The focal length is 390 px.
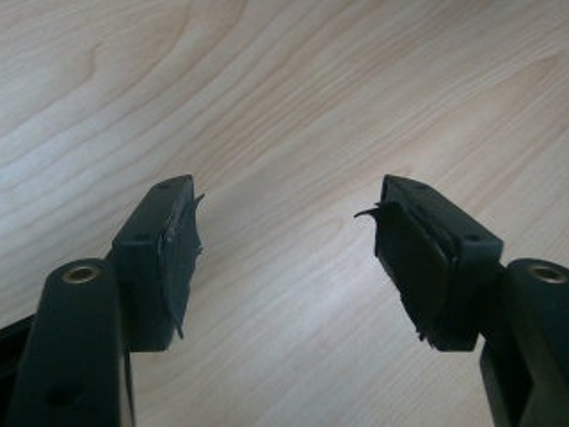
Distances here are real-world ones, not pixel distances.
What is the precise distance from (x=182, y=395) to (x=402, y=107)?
18.0 cm

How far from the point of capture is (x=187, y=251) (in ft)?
0.318

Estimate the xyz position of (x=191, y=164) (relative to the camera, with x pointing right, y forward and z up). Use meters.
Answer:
(-0.043, 0.173, 0.022)

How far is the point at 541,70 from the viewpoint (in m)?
0.252

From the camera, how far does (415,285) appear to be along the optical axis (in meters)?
0.093

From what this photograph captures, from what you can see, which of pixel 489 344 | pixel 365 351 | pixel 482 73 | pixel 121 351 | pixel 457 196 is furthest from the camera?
pixel 482 73

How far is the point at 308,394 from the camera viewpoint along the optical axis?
16.8 centimetres

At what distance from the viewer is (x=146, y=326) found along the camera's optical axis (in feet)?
0.264

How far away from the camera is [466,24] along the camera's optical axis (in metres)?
0.242

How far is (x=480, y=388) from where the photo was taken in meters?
0.193

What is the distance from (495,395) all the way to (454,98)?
0.191 m

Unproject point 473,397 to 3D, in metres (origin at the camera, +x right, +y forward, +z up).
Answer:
(0.091, 0.191, -0.089)

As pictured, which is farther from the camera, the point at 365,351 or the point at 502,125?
the point at 502,125

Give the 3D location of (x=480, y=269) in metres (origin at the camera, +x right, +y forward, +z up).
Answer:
(0.039, 0.080, -0.011)

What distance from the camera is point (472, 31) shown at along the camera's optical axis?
0.242 m

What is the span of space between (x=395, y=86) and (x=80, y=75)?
160 mm

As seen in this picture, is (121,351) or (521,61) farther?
(521,61)

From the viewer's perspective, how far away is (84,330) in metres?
0.059

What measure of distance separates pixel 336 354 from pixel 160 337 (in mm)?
113

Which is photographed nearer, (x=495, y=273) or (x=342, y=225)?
(x=495, y=273)

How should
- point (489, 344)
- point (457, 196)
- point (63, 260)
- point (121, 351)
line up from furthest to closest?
point (457, 196), point (63, 260), point (489, 344), point (121, 351)

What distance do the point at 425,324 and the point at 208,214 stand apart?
0.354ft

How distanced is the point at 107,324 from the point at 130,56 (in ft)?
0.500
